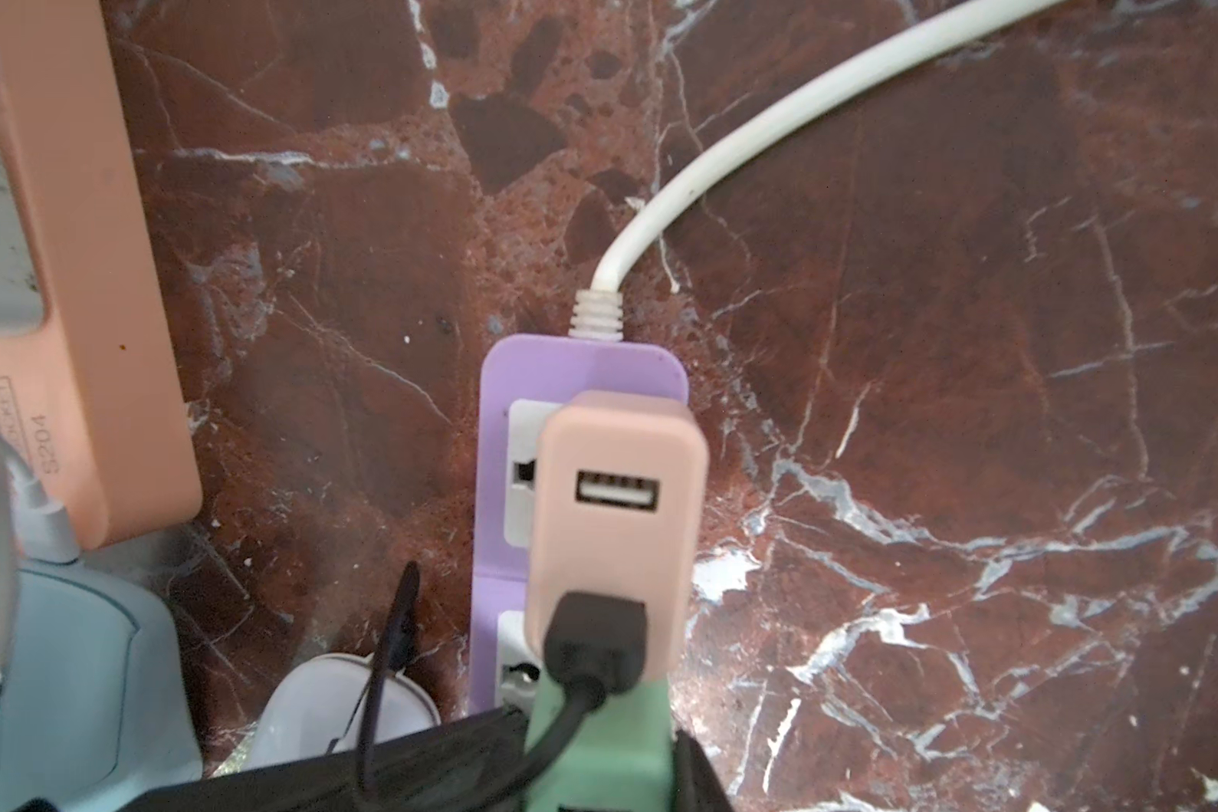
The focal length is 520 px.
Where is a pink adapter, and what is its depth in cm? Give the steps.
Position in the image: (613, 518)
Edge pixels: (531, 523), (696, 543)
Size in the image = sqrt((696 - 531)**2 + (543 - 523)**2) = 166 px
Actual size ~ 2.5 cm
Distance = focal length * actual size / size in the image = 520 * 2.5 / 166 = 7.8 cm
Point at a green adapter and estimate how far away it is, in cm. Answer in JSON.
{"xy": [598, 781], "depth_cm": 7.7}
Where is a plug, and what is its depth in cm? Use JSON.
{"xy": [595, 637], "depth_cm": 7.2}
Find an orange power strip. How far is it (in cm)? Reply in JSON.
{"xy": [80, 238], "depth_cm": 13.7}
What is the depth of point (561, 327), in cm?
14.9
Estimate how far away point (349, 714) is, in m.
0.155
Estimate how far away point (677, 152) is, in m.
0.138
